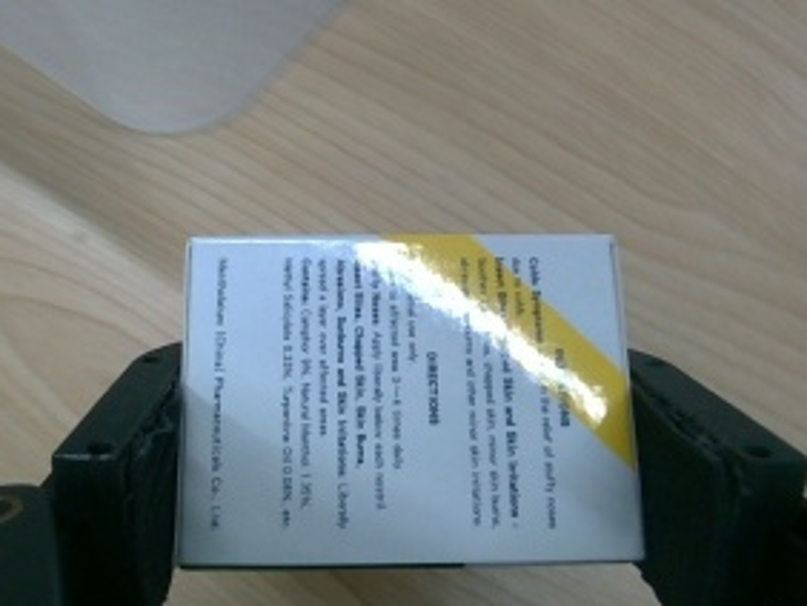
> 98 millimeters wide hole, the small white carton pass or not
yes
> Give me the range from the camera to the small white carton. Answer in a sentence.
The estimated depth of the small white carton from the camera is 84 millimeters.
